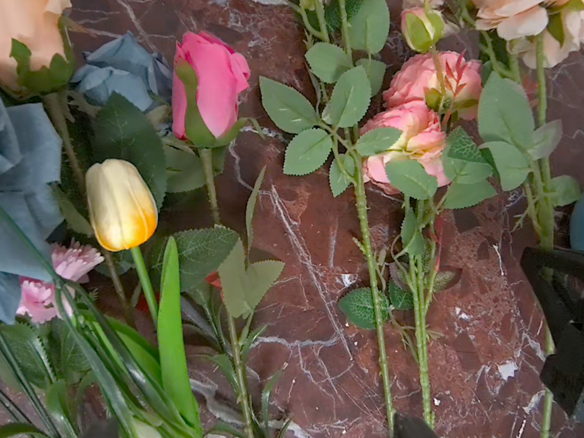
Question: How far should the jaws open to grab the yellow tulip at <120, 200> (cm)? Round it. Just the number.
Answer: 3

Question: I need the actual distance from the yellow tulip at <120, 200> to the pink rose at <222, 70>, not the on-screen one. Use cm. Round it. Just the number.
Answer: 8

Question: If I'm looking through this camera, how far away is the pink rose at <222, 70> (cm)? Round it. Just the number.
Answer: 22

